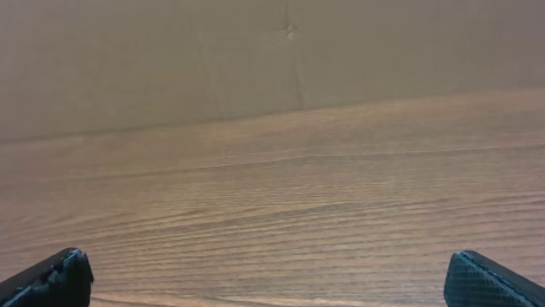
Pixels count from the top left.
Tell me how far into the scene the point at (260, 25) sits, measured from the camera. 579 mm
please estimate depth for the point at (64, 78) 699 mm
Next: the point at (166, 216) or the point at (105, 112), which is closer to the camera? the point at (166, 216)
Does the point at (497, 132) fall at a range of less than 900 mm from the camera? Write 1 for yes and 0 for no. 1
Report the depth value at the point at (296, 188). 451 mm
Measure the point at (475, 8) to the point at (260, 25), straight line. 305 mm
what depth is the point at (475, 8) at 511 mm
